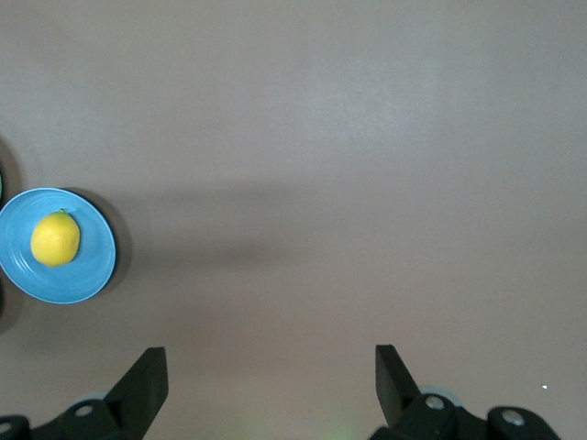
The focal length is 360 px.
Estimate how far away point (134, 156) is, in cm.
56.7
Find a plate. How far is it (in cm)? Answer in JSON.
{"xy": [94, 269], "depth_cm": 59.5}
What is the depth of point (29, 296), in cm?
62.0
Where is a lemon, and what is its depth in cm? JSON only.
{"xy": [54, 239], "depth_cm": 53.5}
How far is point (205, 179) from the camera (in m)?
0.574
